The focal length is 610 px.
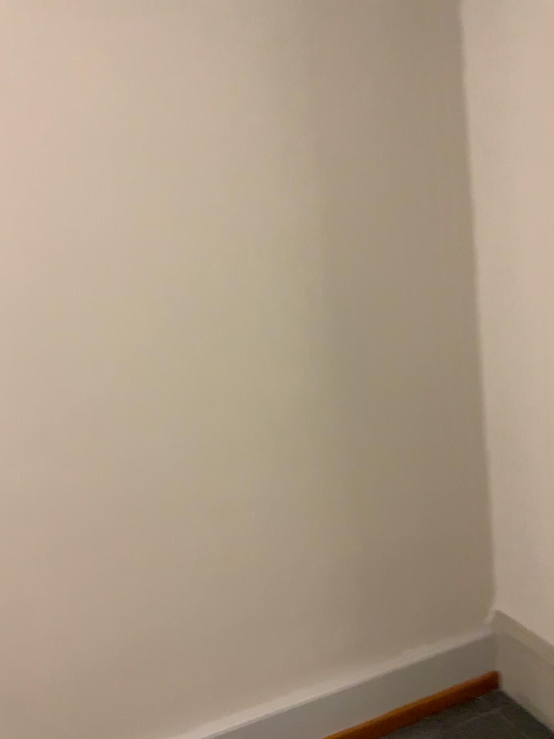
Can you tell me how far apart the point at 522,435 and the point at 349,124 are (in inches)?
42.6

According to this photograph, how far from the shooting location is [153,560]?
1.66 metres

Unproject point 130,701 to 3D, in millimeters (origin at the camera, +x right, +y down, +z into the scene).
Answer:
(-398, 928, 1671)

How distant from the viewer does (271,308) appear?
1718mm

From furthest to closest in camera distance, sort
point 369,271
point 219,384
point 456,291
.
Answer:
1. point 456,291
2. point 369,271
3. point 219,384

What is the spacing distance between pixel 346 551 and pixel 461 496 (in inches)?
17.3

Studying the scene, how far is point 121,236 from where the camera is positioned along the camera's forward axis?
156 centimetres

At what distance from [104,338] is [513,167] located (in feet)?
4.18

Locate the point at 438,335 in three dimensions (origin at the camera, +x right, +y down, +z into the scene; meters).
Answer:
(0.51, -0.08, 1.92)

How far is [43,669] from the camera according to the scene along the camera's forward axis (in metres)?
1.58

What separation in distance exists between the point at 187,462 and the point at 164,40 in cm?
110

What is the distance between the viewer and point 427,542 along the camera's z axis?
6.46 ft

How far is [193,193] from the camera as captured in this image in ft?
5.30

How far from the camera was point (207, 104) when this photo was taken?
1609mm

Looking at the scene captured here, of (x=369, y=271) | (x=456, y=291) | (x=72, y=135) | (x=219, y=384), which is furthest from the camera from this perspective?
(x=456, y=291)

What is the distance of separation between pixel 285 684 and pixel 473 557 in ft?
2.41

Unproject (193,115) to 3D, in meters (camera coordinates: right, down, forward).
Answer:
(-0.22, -0.64, 1.60)

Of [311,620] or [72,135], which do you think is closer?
[72,135]

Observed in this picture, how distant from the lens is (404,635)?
1979mm

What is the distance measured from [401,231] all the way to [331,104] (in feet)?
1.36

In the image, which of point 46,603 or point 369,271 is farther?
point 369,271

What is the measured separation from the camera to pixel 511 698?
6.82 feet
